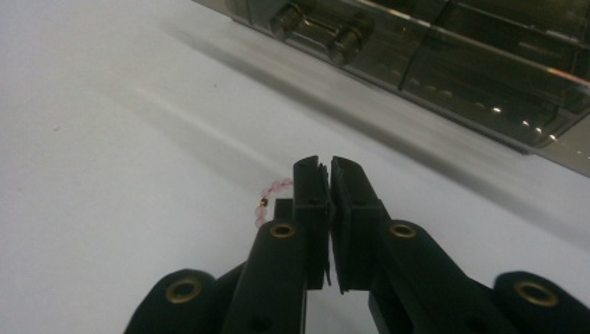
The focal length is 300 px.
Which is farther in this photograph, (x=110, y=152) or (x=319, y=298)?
(x=110, y=152)

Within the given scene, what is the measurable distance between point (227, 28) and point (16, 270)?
0.203 metres

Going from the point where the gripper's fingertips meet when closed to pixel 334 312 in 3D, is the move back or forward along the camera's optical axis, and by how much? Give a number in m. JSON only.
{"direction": "forward", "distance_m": 0.028}

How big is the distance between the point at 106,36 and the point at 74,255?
0.560 feet

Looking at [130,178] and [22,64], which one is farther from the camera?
[22,64]

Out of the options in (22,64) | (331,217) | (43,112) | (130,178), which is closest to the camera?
(331,217)

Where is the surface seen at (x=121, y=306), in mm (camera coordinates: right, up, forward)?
(-81, -66, 141)

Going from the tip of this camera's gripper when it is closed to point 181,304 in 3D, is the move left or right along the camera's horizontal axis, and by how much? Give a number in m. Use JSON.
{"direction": "left", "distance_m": 0.029}

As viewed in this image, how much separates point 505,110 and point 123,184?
0.605 ft

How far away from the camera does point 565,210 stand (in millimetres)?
167

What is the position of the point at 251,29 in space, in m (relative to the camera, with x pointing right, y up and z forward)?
(-0.034, 0.109, 0.239)

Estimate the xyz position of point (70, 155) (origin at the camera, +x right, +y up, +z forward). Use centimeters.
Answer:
(-13.5, 0.7, 18.1)

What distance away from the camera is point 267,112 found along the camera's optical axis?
0.199m

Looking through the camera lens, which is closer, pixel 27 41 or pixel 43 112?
pixel 43 112

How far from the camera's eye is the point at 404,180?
0.576ft

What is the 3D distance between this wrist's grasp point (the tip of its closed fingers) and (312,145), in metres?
0.076

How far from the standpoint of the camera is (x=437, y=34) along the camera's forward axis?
0.305 feet

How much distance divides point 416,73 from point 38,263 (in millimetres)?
194

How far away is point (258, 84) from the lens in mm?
211

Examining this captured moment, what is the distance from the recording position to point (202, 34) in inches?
9.29

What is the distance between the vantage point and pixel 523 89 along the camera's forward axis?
8.9 cm

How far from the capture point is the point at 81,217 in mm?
162

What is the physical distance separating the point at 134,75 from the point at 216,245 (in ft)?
0.462

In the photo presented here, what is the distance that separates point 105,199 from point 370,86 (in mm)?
180

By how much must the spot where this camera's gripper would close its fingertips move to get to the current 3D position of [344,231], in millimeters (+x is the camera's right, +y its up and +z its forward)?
(4, -10, -34)

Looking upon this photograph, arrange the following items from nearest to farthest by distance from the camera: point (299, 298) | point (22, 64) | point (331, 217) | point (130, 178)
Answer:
point (299, 298) → point (331, 217) → point (130, 178) → point (22, 64)

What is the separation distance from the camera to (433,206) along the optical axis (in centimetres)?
16.8
